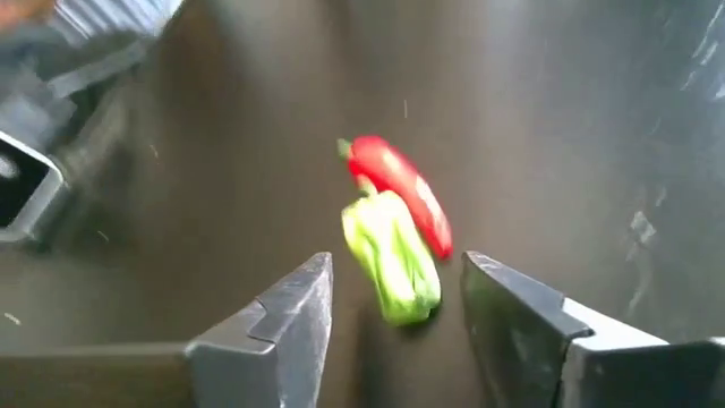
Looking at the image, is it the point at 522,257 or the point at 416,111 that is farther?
the point at 416,111

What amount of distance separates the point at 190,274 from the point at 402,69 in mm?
135

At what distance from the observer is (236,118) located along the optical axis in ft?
0.638

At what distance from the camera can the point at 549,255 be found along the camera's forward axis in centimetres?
11.9

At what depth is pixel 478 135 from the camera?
0.149 metres

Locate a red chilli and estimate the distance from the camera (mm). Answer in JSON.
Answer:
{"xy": [402, 192], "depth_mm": 131}

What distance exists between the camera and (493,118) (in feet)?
0.495

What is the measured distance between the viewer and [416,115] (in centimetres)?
16.3

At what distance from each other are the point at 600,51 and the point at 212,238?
0.184 meters

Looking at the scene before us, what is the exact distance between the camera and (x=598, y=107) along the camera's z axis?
14.0 cm

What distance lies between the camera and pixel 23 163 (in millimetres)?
176

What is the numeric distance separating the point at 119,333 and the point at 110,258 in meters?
0.040

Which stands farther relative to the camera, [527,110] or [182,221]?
[182,221]

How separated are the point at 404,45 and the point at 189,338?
0.165 m

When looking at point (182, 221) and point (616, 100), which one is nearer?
point (616, 100)

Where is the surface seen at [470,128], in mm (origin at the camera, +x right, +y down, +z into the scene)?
(42, -31, 151)

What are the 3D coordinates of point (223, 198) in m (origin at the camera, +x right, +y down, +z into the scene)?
(-0.068, -0.002, 0.170)

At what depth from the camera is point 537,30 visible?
168 mm
